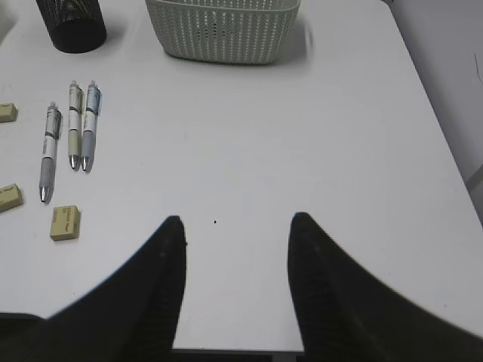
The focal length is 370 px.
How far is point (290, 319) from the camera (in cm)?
31.3
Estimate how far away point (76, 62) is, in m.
0.49
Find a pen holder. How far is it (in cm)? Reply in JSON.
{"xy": [74, 23], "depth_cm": 48.0}
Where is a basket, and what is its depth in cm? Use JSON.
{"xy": [240, 32], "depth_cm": 46.1}
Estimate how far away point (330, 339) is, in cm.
7.8
